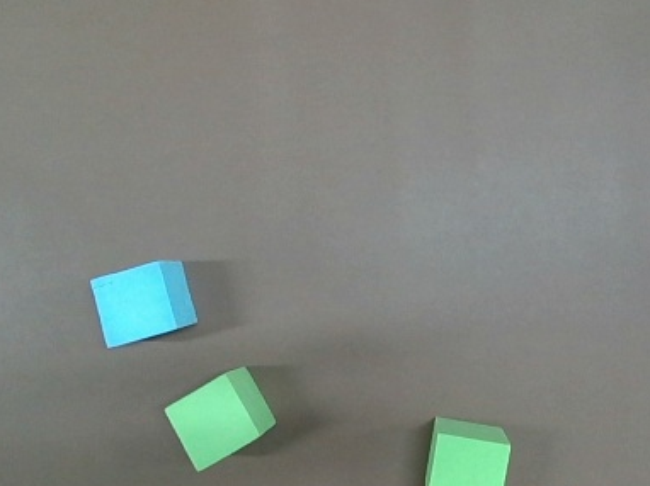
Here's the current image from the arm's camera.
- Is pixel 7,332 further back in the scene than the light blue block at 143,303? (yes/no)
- yes
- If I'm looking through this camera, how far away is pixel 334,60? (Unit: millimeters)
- Roughly 603 mm.
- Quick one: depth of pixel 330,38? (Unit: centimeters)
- Looks like 60.4 cm.
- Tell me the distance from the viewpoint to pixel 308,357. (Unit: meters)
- It's 0.596 m away.
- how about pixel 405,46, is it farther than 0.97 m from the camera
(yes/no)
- no
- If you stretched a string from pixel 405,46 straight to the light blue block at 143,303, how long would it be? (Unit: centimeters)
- Roughly 31.8 cm.
